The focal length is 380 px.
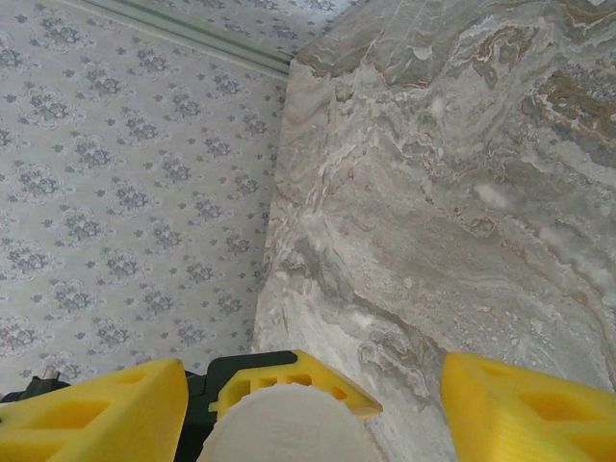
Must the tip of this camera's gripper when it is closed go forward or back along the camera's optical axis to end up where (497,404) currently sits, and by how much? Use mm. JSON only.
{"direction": "back", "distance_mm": 26}

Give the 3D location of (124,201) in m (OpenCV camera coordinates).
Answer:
(-0.306, -0.049, 0.619)

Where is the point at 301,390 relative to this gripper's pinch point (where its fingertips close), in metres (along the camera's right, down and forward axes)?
(-0.003, 0.003, -0.003)

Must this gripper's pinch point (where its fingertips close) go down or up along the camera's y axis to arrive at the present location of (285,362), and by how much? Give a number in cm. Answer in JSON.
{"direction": "down", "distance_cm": 1.8}

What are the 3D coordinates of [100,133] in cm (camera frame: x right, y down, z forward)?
(-33.4, -15.7, 59.6)

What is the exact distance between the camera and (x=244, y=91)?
0.706 meters

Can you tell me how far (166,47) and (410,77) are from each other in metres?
0.448

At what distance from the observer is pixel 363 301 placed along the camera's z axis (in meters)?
0.423

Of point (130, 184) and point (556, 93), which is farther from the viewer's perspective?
point (130, 184)

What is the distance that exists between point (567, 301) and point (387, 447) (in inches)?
8.83

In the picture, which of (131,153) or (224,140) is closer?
(131,153)

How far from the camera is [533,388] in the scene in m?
0.071

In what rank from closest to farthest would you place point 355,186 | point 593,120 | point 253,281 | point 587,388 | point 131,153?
point 587,388, point 593,120, point 355,186, point 131,153, point 253,281

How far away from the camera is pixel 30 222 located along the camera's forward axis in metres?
0.559

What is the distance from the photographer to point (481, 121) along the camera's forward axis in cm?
31.6

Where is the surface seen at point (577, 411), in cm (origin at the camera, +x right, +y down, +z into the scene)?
(4.9, 3.3, 6.8)

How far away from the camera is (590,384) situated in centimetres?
22.7

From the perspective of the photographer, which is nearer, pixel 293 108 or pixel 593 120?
pixel 593 120

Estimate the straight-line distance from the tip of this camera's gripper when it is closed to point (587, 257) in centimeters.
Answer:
22.7

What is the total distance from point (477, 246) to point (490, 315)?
0.055 meters

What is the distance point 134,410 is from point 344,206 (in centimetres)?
42.1

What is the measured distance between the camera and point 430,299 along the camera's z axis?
341 mm

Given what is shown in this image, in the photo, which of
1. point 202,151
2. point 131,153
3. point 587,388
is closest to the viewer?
point 587,388

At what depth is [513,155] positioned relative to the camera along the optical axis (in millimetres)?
288

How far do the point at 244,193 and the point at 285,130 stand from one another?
0.144m

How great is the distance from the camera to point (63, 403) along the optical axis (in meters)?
0.070

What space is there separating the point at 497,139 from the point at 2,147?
641mm
